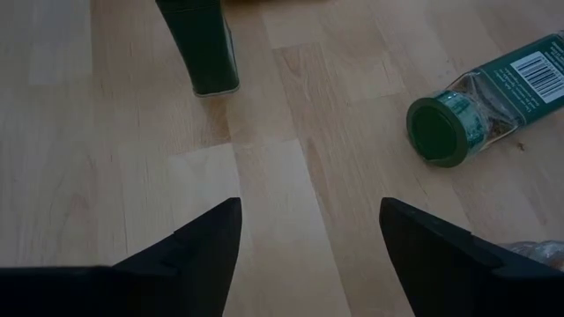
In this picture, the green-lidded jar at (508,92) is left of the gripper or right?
right
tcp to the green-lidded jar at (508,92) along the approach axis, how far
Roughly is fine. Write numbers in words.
six centimetres
